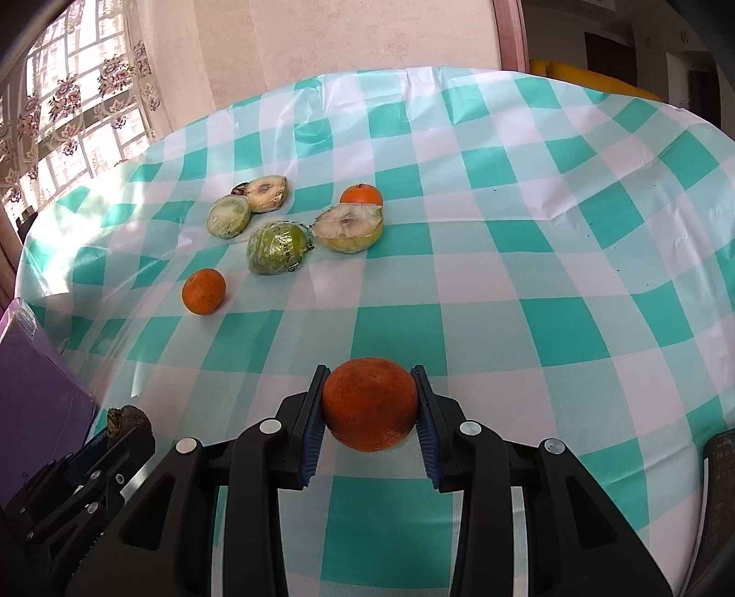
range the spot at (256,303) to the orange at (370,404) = 16.3 cm.
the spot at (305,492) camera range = 11.3 cm.
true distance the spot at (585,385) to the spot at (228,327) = 25.3 cm.
